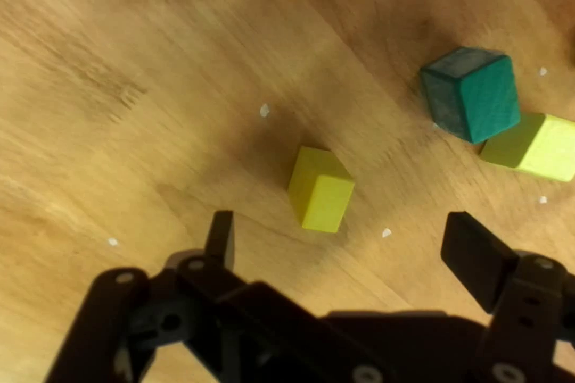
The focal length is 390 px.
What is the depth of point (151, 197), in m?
0.203
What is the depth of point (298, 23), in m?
0.176
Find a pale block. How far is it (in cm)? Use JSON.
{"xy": [558, 147], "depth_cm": 18.8}
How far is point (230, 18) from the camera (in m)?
0.171
